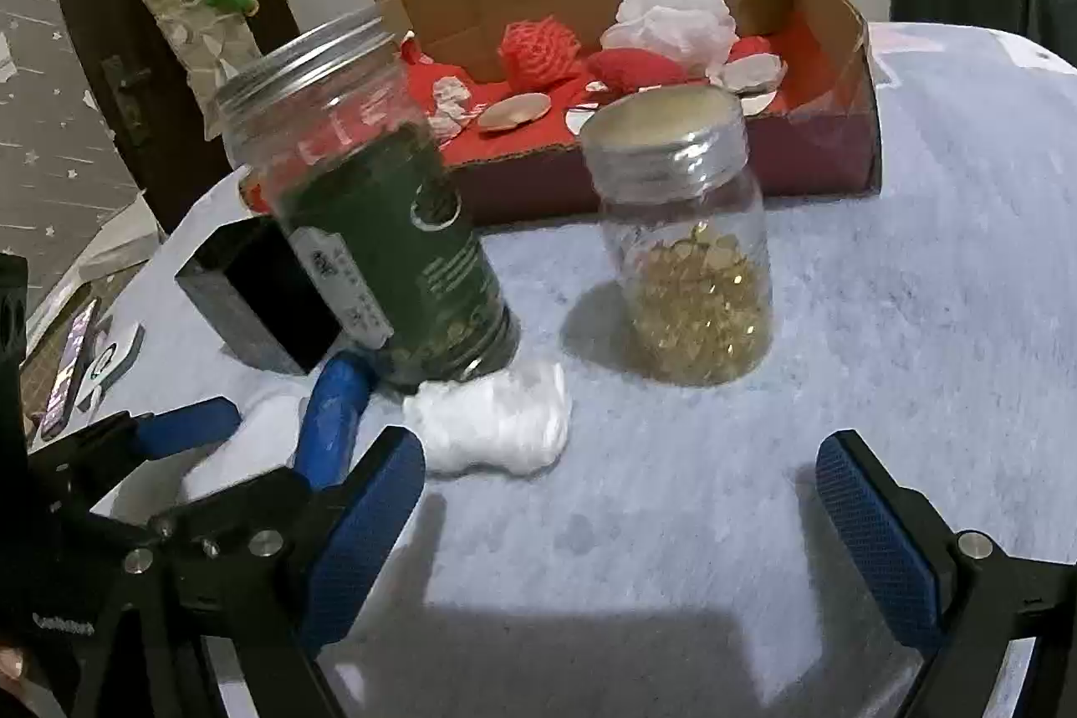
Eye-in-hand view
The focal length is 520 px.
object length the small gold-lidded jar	3 inches.
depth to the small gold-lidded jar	5 inches.
